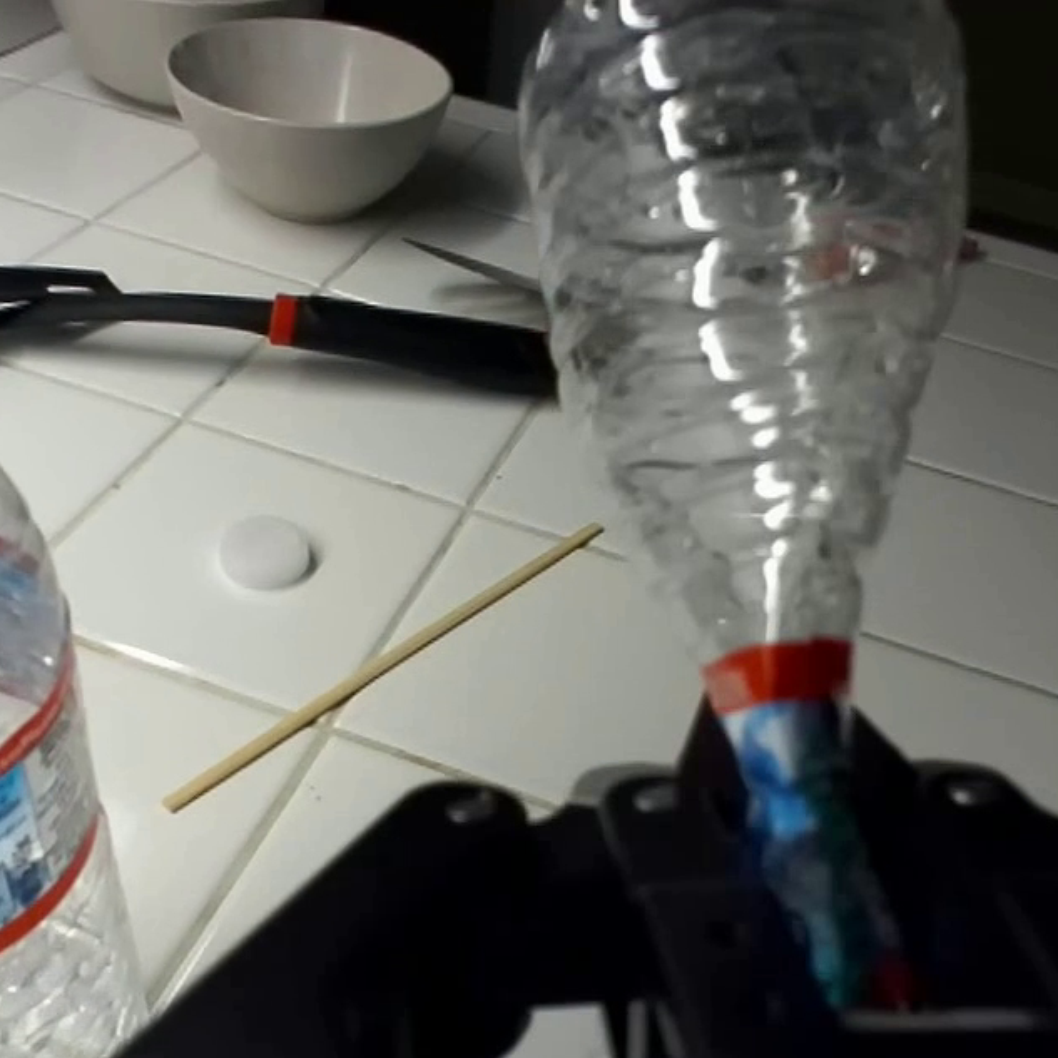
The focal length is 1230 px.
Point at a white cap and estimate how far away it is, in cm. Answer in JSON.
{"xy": [266, 554], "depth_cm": 41.3}
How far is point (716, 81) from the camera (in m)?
0.139
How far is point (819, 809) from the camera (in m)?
0.130
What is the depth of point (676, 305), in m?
0.143
